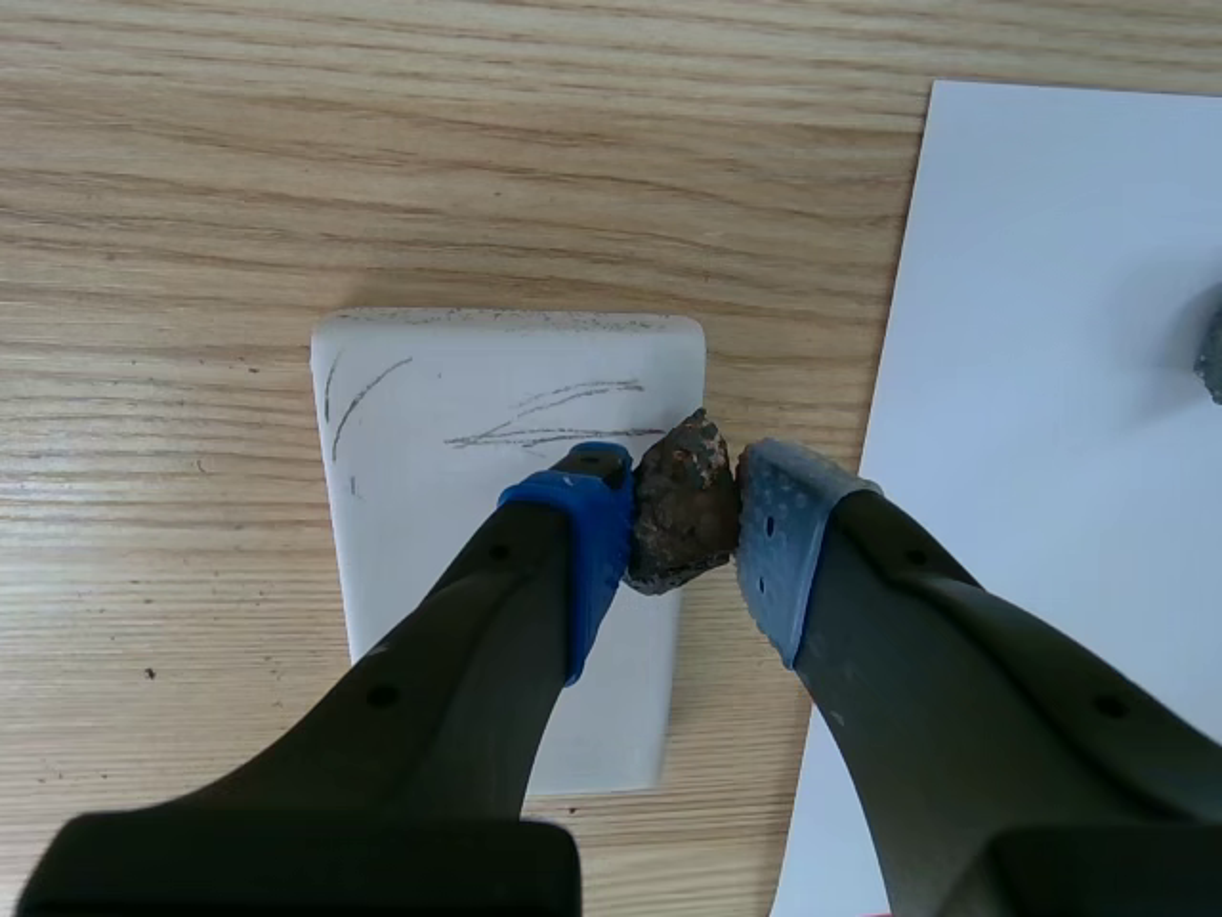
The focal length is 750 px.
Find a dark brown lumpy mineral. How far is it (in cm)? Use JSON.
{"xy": [682, 501], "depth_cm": 13.4}
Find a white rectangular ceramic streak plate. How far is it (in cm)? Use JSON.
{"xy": [428, 518], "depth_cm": 12.2}
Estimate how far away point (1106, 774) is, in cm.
6.5
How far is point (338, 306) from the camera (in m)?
0.121
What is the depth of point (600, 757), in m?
0.149
